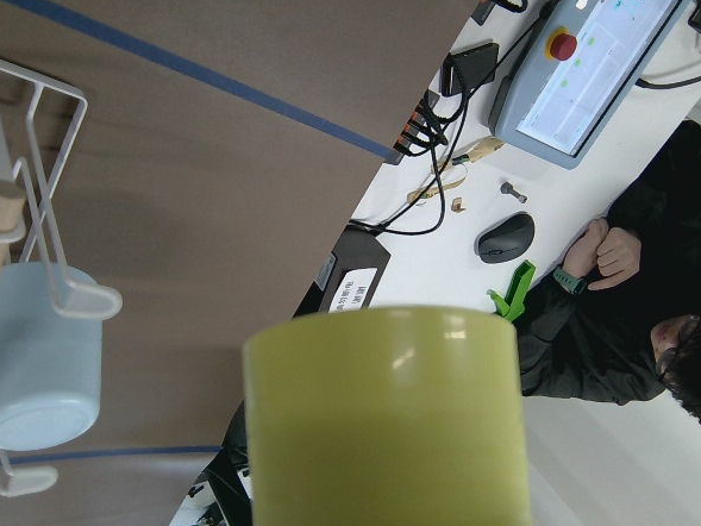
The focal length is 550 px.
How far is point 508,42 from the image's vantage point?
0.64 meters

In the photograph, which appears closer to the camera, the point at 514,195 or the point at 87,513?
the point at 87,513

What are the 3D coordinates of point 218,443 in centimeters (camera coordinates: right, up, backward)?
(-15.8, -21.5, -65.4)

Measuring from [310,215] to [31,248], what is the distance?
0.23 m

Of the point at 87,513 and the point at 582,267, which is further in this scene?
the point at 582,267

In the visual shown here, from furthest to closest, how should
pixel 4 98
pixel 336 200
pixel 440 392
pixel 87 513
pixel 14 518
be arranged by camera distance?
pixel 87 513 → pixel 14 518 → pixel 336 200 → pixel 4 98 → pixel 440 392

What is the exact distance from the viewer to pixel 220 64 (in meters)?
0.38

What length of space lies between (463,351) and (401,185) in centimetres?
59.6

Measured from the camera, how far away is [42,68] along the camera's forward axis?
0.32m

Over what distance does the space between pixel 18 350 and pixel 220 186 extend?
0.21 m

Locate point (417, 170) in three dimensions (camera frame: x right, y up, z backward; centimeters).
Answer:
(8.4, 11.7, -69.6)

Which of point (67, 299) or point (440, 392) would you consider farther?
point (67, 299)

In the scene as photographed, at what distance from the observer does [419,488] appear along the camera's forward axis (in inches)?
4.12

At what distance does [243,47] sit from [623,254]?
842 mm

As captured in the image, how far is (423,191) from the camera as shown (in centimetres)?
72.1

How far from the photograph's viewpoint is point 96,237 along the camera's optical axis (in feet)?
1.34

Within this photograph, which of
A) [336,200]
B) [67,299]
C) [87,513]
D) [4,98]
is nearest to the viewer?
[67,299]

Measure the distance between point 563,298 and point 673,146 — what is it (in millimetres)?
366

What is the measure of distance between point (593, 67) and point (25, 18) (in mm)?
647

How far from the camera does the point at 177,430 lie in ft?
1.97

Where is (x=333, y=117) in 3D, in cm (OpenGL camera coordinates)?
(-1.4, 12.1, -45.5)

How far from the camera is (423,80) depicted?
1.571ft

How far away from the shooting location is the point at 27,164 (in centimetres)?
35.0
